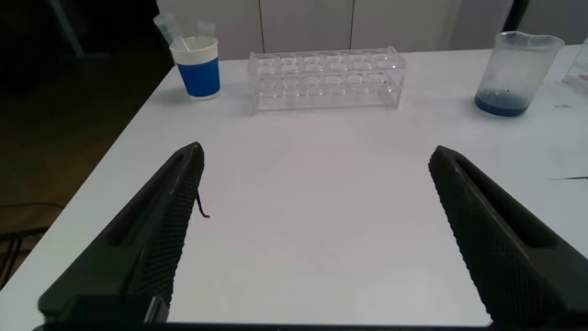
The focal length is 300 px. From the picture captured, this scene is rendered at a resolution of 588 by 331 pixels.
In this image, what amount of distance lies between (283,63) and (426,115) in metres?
0.237

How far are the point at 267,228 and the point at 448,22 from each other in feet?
3.594

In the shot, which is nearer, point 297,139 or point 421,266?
point 421,266

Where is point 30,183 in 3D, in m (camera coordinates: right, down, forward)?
(-1.386, 0.103, 1.580)

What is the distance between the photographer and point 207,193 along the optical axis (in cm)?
35.0

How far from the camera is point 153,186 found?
8.9 cm

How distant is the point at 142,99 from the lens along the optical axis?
222.1 centimetres

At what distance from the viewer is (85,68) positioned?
270.1 cm

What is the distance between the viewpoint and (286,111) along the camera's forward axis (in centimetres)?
48.2

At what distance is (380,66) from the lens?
44.7cm

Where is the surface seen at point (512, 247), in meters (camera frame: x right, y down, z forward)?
(0.055, 0.021, 0.073)

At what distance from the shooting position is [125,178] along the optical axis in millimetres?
377

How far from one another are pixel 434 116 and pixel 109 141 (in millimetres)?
1927

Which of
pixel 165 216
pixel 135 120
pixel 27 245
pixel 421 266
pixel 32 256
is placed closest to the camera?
pixel 165 216

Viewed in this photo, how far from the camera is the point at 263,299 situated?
0.253 m

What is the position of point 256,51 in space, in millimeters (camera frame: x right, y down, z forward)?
(-142, -507, 1328)

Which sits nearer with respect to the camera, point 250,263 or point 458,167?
point 458,167

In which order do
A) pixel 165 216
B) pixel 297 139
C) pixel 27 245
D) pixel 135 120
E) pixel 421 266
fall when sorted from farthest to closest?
1. pixel 27 245
2. pixel 135 120
3. pixel 297 139
4. pixel 421 266
5. pixel 165 216

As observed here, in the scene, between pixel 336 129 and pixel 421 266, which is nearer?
pixel 421 266

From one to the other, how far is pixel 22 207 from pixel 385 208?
1782 mm

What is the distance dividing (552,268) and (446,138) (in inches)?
15.16

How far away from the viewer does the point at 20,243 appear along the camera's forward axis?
3.226 ft

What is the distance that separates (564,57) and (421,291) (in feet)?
2.145
